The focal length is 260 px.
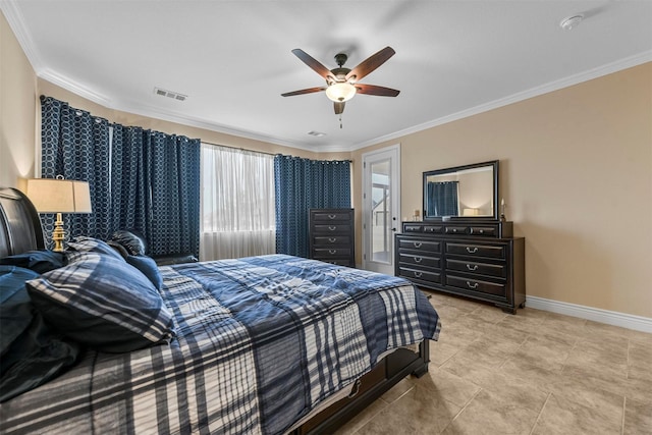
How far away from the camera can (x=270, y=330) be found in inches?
43.3

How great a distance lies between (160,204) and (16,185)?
1.46m

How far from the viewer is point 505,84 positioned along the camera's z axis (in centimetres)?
297

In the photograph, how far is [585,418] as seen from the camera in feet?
4.85

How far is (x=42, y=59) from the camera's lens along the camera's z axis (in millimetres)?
2404

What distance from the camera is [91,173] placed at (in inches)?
114

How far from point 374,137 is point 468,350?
380cm

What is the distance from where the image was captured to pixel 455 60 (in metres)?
2.50

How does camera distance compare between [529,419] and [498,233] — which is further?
[498,233]

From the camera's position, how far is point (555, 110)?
9.76 ft

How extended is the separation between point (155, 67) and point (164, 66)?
10cm

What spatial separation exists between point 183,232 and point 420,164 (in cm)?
381

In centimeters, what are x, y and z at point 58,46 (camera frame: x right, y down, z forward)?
(-231, -148, 224)

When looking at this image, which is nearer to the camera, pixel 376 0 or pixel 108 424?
pixel 108 424

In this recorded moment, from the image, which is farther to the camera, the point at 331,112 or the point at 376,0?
the point at 331,112

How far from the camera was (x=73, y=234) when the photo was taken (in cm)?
279

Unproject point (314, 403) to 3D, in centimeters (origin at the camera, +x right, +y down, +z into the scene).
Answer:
(-5, 84, 117)

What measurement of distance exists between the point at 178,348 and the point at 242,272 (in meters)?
1.20

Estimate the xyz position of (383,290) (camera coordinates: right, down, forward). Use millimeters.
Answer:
(368, 469, 1654)

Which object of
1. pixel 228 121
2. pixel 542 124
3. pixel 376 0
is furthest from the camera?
pixel 228 121

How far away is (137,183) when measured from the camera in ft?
11.0

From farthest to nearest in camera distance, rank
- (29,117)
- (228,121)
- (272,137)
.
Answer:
1. (272,137)
2. (228,121)
3. (29,117)

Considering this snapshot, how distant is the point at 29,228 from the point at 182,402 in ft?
5.37
